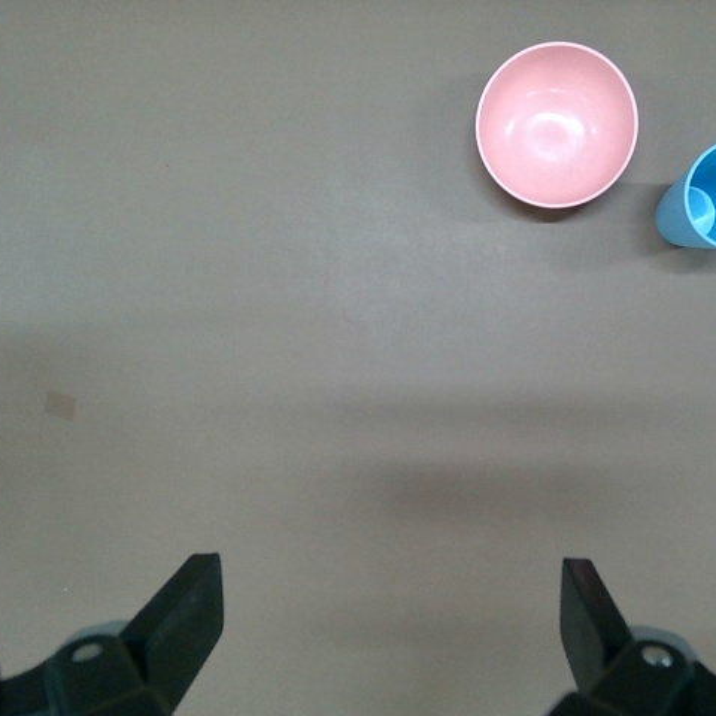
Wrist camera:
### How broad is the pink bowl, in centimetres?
13.8 cm

